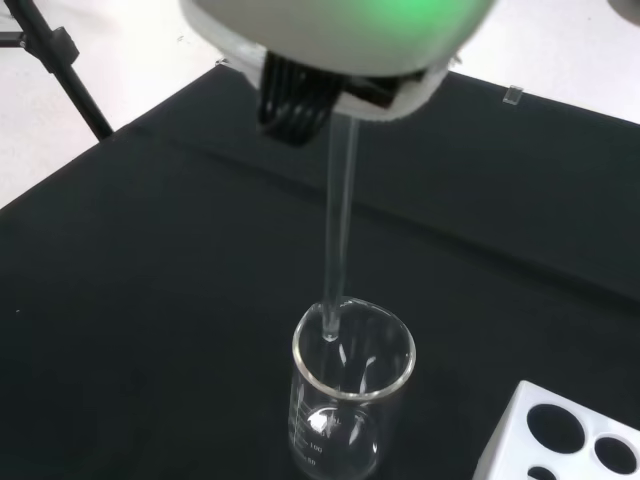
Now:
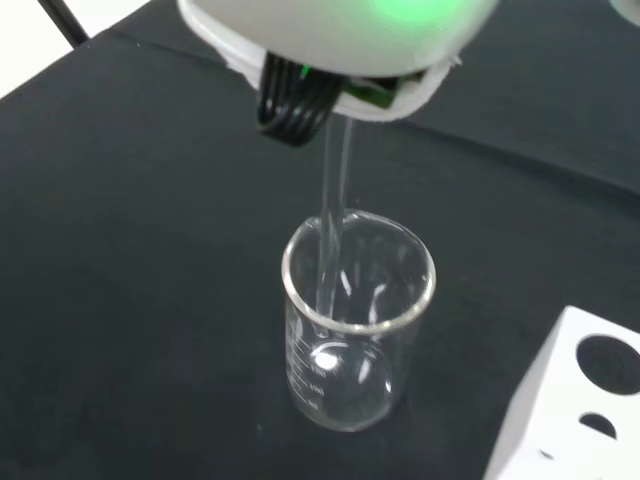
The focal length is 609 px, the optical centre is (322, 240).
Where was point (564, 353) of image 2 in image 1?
[519, 419]
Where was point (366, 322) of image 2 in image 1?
[358, 390]
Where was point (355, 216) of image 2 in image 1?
[351, 302]
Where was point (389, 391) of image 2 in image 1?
[375, 451]
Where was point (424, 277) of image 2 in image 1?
[407, 355]
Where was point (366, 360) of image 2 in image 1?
[357, 424]
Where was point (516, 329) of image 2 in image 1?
[484, 399]
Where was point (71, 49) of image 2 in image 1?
[97, 141]
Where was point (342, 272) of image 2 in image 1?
[340, 346]
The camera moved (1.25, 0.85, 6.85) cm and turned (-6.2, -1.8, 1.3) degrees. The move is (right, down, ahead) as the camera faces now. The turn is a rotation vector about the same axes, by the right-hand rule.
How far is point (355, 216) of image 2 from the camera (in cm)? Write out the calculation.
Same point in image 1: (351, 302)
Lens distortion: small
Without the rotation = (351, 302) rotated by (6.2, 1.8, -1.3) degrees = (371, 235)
Shift in y = 235 − 216 = 19 px
Pixels from centre = 235 − 240 = -5 px
Depth = (focal length × move down − pixels from centre × move ahead) ÷ shift = (609 × 0.85 − (-5) × 6.85) ÷ 19 = (517.65 − (-34.25)) ÷ 19 = 551.9 ÷ 19 = 29.0 cm
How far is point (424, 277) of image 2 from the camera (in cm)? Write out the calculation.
Same point in image 1: (407, 355)
Lens distortion: small
Without the rotation = (407, 355) rotated by (6.2, 1.8, -1.3) degrees = (427, 286)
Shift in y = 286 − 277 = 9 px, too small to triangulate
Depth ≈ 27.1 cm
